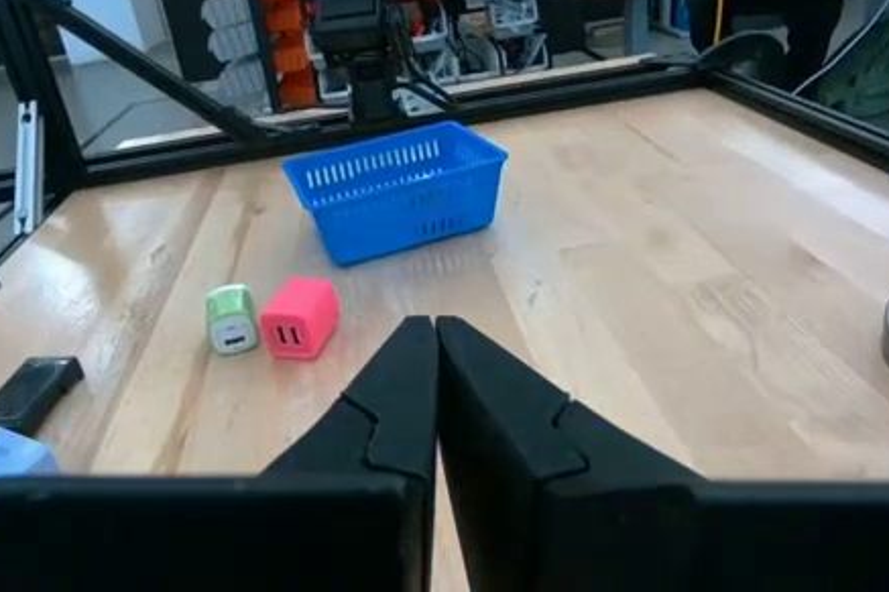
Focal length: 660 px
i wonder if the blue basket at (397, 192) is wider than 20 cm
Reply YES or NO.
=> NO.
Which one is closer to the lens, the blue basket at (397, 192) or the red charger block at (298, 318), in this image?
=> The red charger block.
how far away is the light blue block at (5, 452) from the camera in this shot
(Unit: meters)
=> About 0.313 m.
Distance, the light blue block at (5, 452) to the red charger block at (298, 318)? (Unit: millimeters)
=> About 158 mm.
